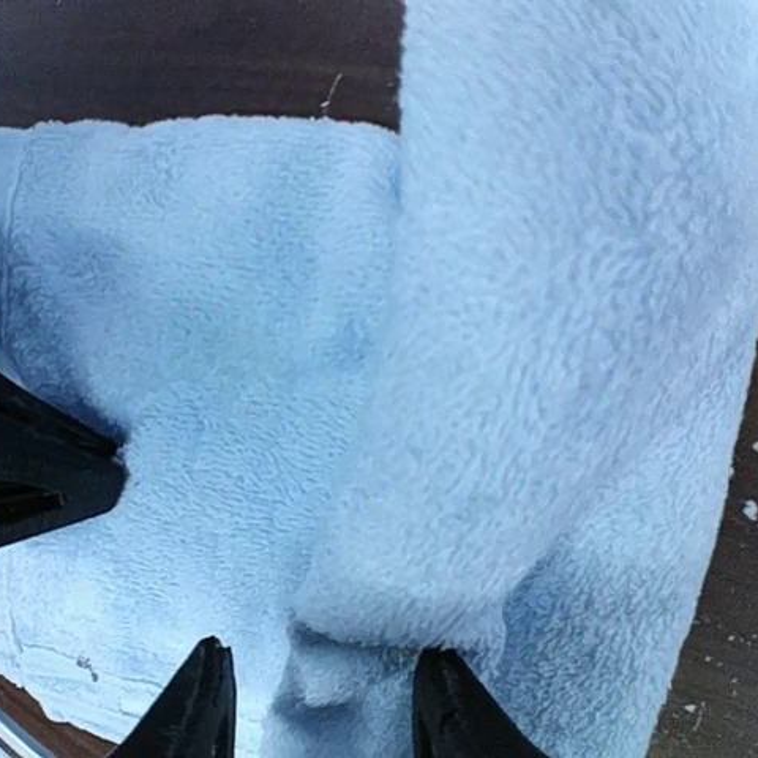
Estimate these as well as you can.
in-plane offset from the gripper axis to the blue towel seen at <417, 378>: 1.3 cm to the right and 5.6 cm up
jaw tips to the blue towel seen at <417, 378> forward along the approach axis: 0.8 cm
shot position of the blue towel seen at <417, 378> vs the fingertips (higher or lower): higher
